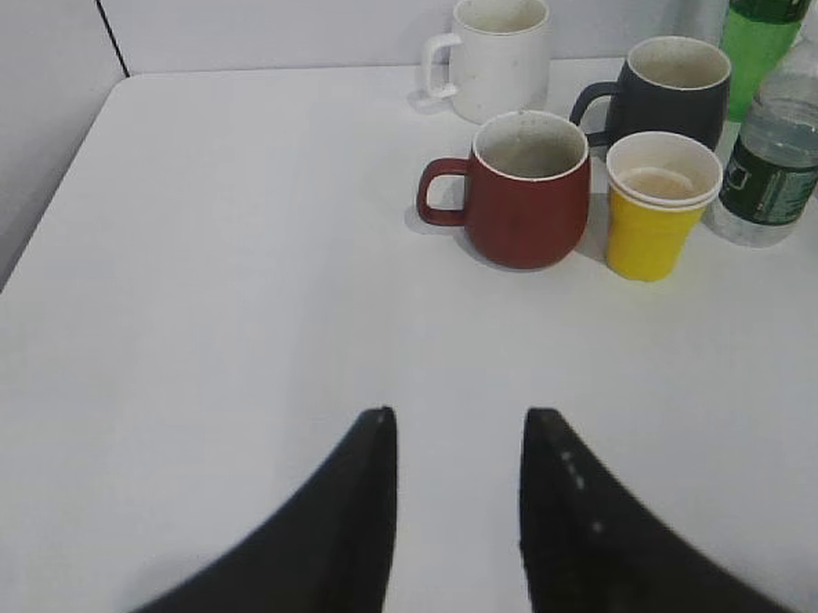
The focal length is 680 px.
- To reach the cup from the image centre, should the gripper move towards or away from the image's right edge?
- towards
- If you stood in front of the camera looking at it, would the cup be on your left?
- yes
